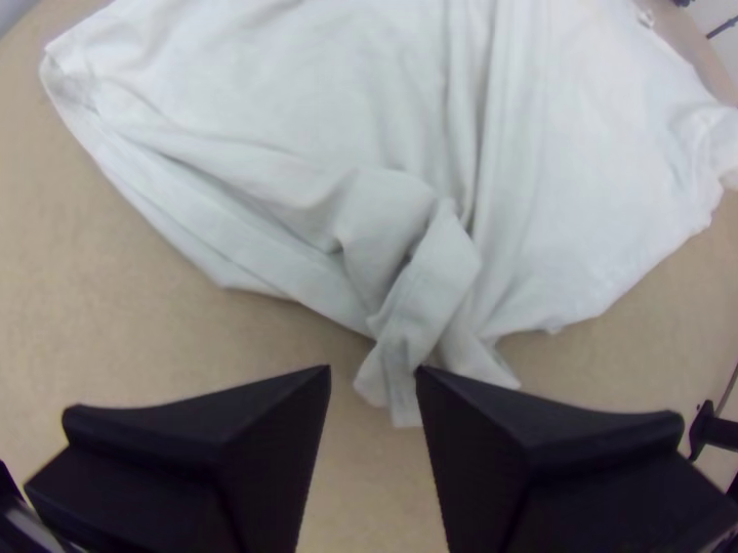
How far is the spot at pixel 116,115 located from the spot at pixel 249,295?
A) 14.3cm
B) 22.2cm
A
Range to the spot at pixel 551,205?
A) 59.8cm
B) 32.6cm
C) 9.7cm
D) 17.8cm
D
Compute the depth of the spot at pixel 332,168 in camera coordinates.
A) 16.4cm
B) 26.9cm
A
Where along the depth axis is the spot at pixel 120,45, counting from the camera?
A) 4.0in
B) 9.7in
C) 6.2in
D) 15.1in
C
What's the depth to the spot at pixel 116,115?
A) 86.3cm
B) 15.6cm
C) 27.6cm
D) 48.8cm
B
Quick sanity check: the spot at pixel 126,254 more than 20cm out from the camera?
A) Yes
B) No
B
